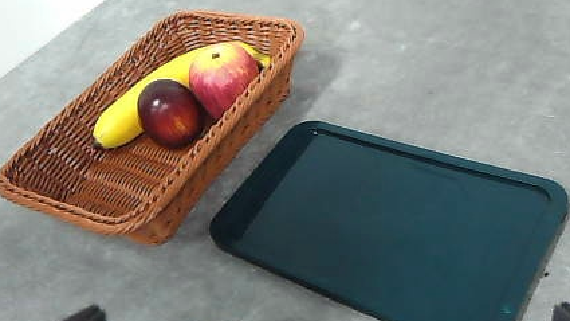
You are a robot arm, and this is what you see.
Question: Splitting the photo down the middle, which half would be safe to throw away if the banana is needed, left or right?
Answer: Right.

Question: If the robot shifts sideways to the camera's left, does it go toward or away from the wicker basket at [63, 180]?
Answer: Toward.

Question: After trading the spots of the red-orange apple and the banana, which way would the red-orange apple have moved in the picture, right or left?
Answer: Left.

